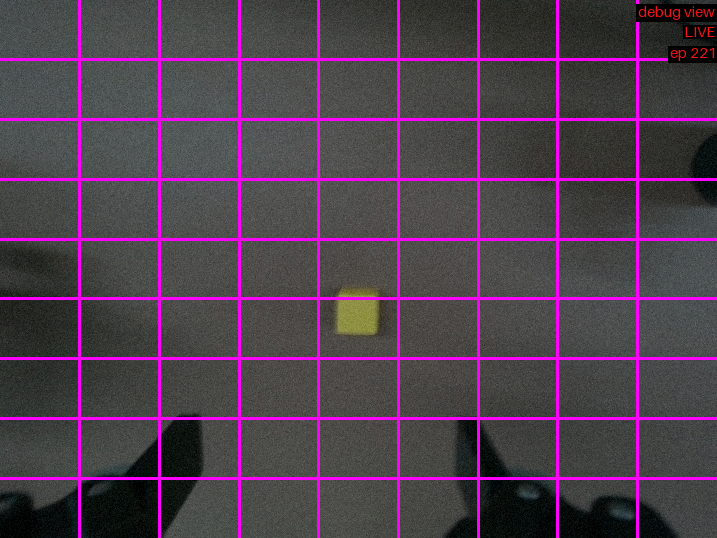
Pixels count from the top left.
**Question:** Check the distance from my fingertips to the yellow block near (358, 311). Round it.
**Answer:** About 36 cm

